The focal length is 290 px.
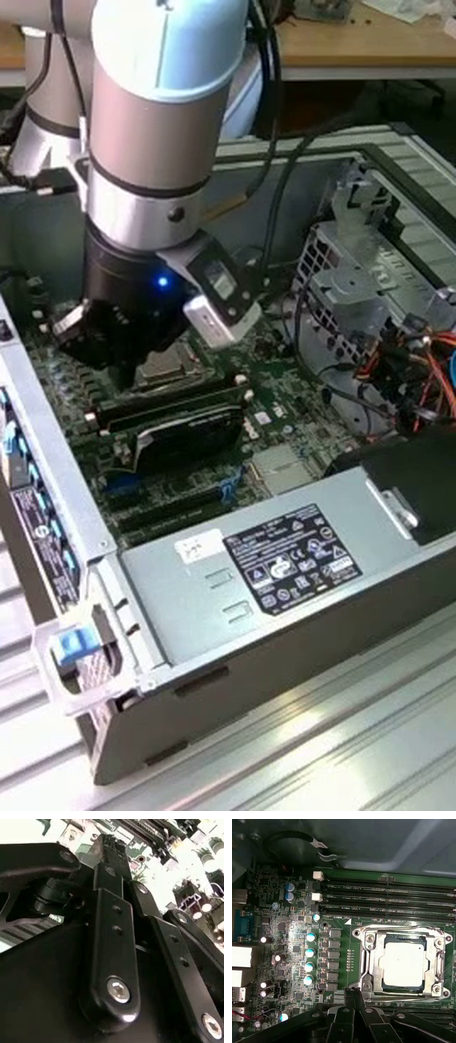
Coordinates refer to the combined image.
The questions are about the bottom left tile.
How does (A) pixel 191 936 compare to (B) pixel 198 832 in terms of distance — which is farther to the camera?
(B) pixel 198 832

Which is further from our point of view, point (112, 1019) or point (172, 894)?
point (172, 894)

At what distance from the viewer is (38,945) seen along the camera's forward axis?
0.255 feet

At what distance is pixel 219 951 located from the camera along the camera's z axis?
123 mm

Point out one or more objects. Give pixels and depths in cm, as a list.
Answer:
- cpu [4,821]: 15.4 cm

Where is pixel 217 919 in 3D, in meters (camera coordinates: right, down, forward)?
(0.072, -0.008, 0.204)

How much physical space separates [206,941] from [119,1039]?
0.071 m

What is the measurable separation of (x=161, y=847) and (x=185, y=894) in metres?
0.042

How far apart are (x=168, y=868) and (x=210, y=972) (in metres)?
0.072

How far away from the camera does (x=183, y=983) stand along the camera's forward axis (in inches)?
3.35

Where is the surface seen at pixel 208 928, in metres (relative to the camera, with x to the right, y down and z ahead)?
(0.065, -0.002, 0.203)

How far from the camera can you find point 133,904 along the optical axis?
12.1cm

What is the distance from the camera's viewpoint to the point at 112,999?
0.067 m

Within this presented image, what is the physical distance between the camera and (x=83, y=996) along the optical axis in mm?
69

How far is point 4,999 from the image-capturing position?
0.060 metres

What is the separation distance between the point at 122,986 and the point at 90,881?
0.062 meters

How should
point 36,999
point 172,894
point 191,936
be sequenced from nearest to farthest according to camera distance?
1. point 36,999
2. point 191,936
3. point 172,894

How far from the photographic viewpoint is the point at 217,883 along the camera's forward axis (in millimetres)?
186
